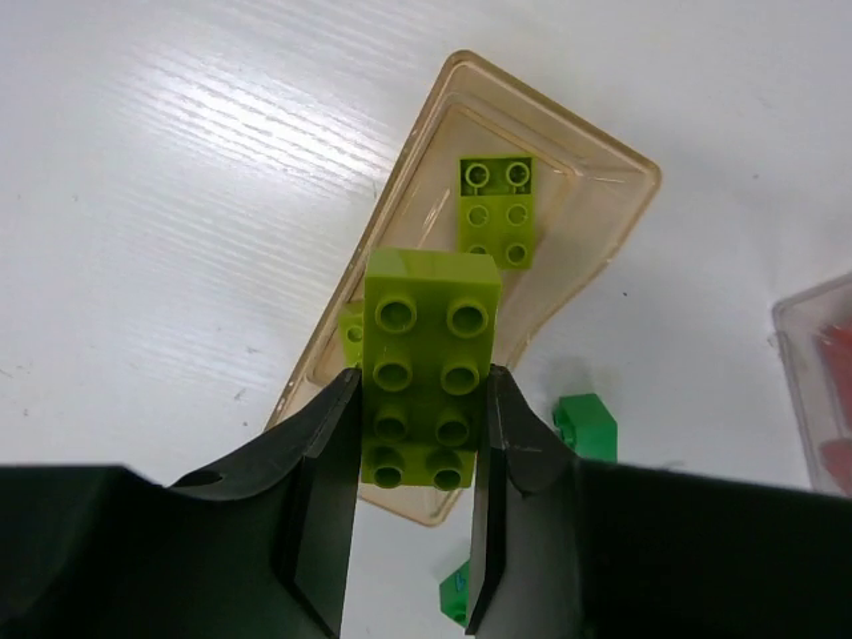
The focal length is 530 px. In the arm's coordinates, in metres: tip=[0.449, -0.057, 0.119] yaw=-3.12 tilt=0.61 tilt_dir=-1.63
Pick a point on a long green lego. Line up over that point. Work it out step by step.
Long green lego: at (430, 300)
Spot straight below the gripper: (404, 382)
Error right in the image: about 0.006 m
Error up in the image: about 0.029 m
Image right, in the arm's axes = (cos(yaw), sin(yaw)) = (cos(-3.12), sin(-3.12)) = (-1.000, -0.022)
Image up, in the arm's axes = (-sin(yaw), cos(yaw)) = (0.022, -1.000)
Move = error right * image right + error up * image up = 0.006 * (-1.000, -0.022) + 0.029 * (0.022, -1.000) = (-0.005, -0.029) m
New position = tip + move = (0.449, -0.057) + (-0.005, -0.029) = (0.444, -0.086) m
Distance to move = sqrt((-0.005)^2 + (-0.029)^2) = 0.029 m
Already lined up (within 0.02 m)? 0.029 >= 0.02, so no
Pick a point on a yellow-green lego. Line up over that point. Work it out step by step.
Yellow-green lego: at (350, 320)
Spot straight below the gripper: (404, 382)
Error right in the image: about -0.023 m
Error up in the image: about -0.004 m
Image right, in the arm's axes = (cos(yaw), sin(yaw)) = (cos(-3.12), sin(-3.12)) = (-1.000, -0.022)
Image up, in the arm's axes = (-sin(yaw), cos(yaw)) = (0.022, -1.000)
Move = error right * image right + error up * image up = -0.023 * (-1.000, -0.022) + (-0.004) * (0.022, -1.000) = (0.023, 0.005) m
New position = tip + move = (0.449, -0.057) + (0.023, 0.005) = (0.472, -0.052) m
Distance to move = sqrt(0.023^2 + 0.005^2) = 0.024 m
Already lined up (within 0.02 m)? 0.024 >= 0.02, so no
